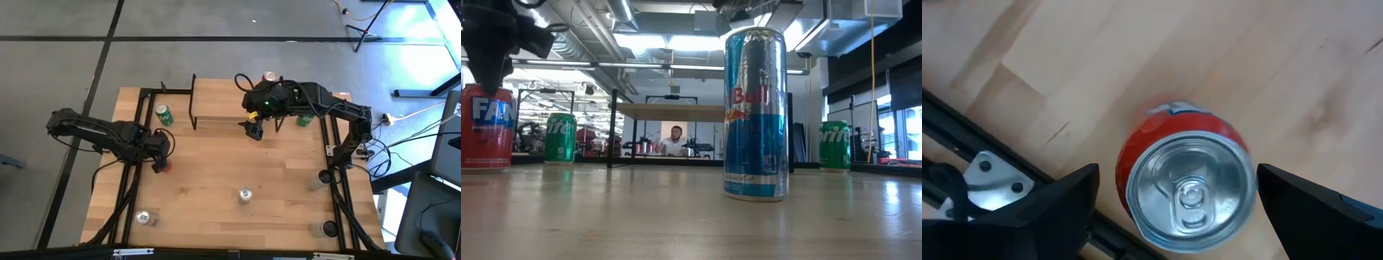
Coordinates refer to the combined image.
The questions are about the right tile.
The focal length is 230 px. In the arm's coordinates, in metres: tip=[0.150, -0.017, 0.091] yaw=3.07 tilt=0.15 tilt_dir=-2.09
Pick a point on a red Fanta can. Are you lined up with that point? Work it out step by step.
Red Fanta can: at (1185, 183)
Spot straight below the gripper: (1176, 173)
Offset right in the image ≈ 0.003 m
Offset up in the image ≈ -0.004 m
Image right, in the arm's axes = (cos(yaw), sin(yaw)) = (cos(3.07), sin(3.07)) = (-0.997, 0.072)
Image up, in the arm's axes = (-sin(yaw), cos(yaw)) = (-0.072, -0.997)
Move = offset right × image right + offset up × image up = 0.003 × (-0.997, 0.072) + (-0.004) × (-0.072, -0.997) = (-0.003, 0.004) m
Goal = tip + move = (0.150, -0.017) + (-0.003, 0.004) = (0.147, -0.013) m
Distance to move = √((-0.003)² + 0.004²) = 0.005 m
Lined up (within 0.02 m)? 0.005 < 0.02, so yes
